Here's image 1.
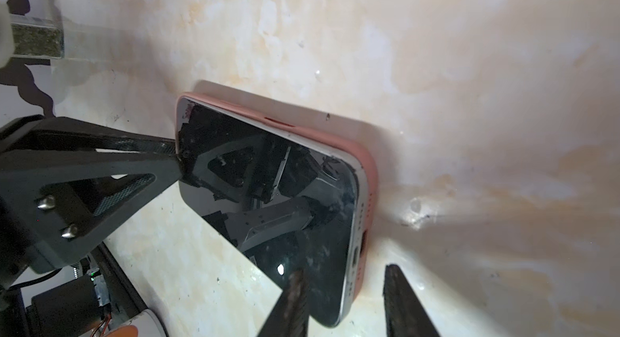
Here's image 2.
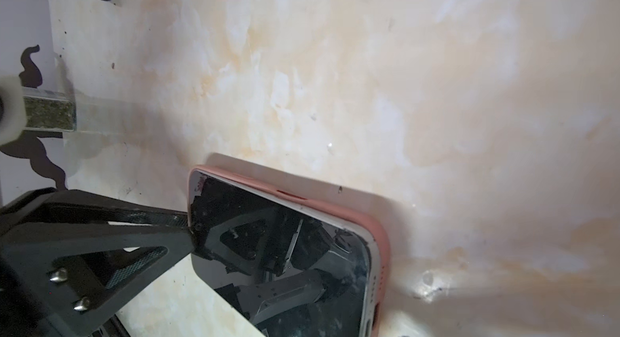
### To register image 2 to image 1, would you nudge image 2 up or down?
Up.

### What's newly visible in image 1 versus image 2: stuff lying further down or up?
Down.

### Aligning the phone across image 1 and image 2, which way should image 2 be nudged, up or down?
Up.

